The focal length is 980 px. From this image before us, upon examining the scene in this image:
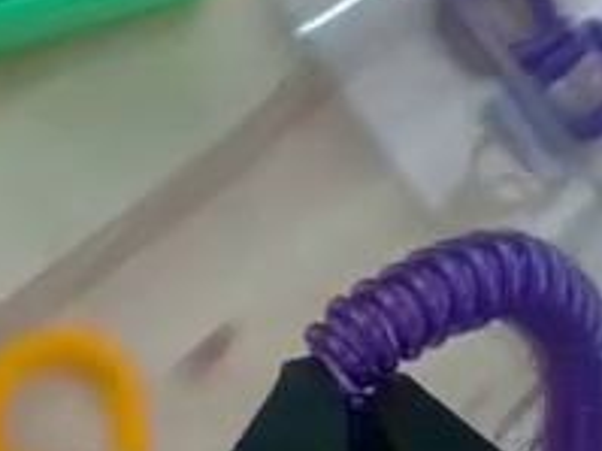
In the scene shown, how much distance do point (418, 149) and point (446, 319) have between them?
23.8 cm

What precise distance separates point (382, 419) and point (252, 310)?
0.698 feet

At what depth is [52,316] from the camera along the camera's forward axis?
10.84 inches

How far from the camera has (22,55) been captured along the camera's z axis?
11.59 inches

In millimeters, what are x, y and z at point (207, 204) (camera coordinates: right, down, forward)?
(-30, -7, 306)

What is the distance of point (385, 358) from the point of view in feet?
0.348

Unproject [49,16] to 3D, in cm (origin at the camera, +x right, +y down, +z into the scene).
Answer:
(-6.8, -5.6, 26.4)

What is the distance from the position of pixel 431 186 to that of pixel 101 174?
11.6cm

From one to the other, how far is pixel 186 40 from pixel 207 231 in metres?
0.065

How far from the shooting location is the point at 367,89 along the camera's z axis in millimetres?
344

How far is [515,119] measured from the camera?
0.368 meters

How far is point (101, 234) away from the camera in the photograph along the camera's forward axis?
288 millimetres

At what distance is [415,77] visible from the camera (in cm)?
35.5

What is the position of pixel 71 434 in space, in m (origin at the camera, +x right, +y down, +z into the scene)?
(-0.064, 0.058, 0.268)

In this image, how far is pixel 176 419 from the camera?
0.282 meters

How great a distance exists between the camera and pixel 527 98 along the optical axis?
1.223 feet

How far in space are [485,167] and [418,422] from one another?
274 mm

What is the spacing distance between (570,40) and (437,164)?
0.076 m
